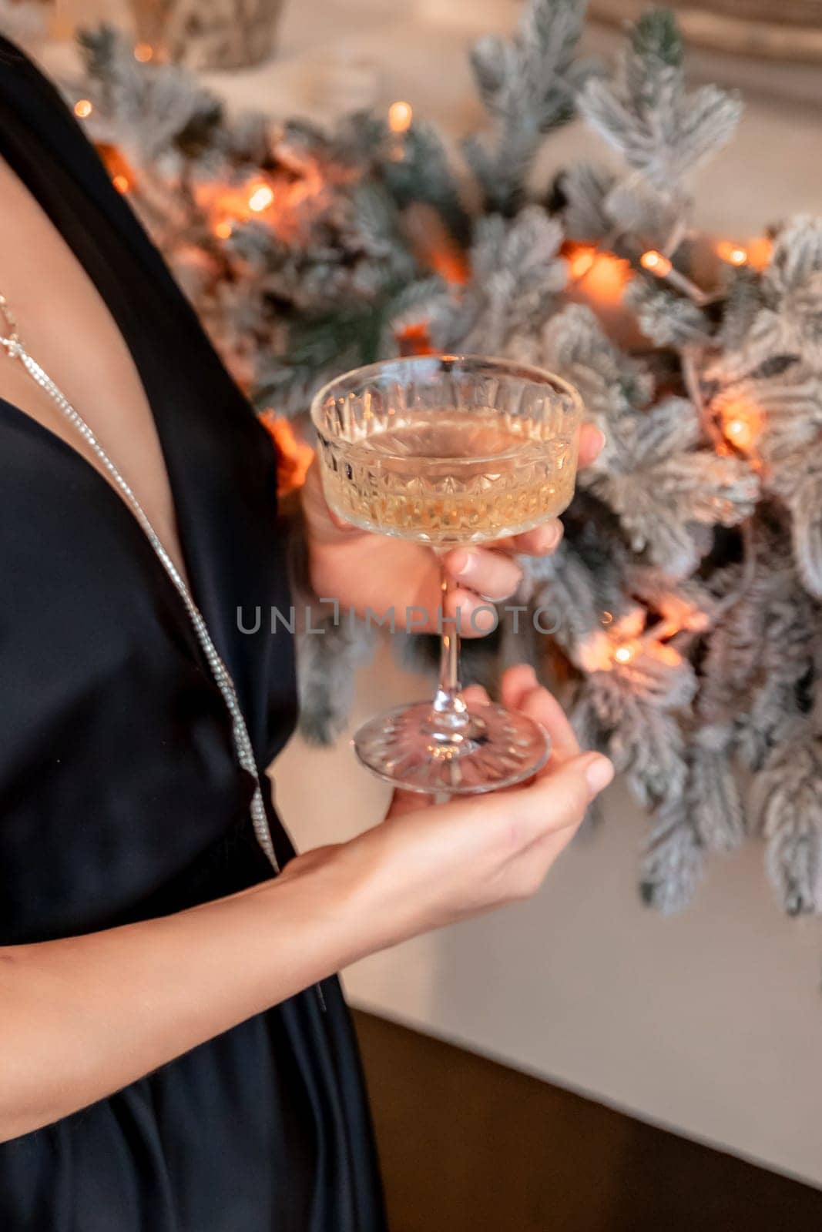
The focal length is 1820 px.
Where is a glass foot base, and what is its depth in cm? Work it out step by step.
Position in the image: (455, 751)
Edges: (353, 745), (548, 751)
Apparent size = sqrt((548 - 353)**2 + (751 - 745)**2) = 195 px
Real size ~ 7.2 cm
Depth = focal length * real size / apparent size = 1820 * 7.2 / 195 = 67.2 cm
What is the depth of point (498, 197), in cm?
73.3
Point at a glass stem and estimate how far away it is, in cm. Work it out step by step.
Position in the image: (447, 667)
Edges: (443, 551), (450, 731)
Apparent size = sqrt((450 - 443)**2 + (731 - 551)**2) = 180 px
Real size ~ 6.8 cm
Depth = focal length * real size / apparent size = 1820 * 6.8 / 180 = 68.8 cm
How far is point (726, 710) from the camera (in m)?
0.765
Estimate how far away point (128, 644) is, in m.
0.612
